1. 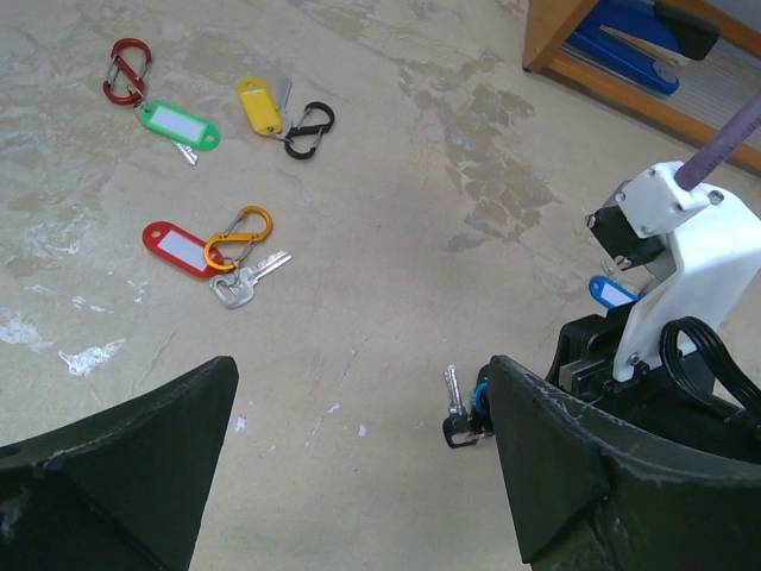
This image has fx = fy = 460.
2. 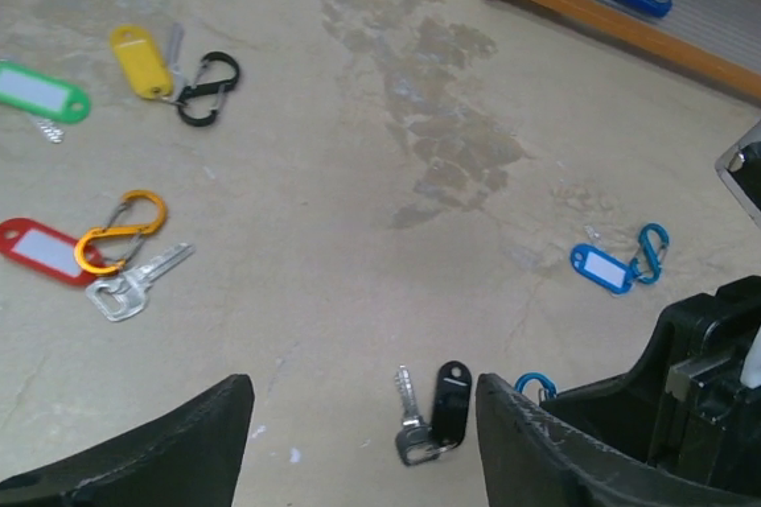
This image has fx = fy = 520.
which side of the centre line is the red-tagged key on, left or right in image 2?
left

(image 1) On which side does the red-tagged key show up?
left

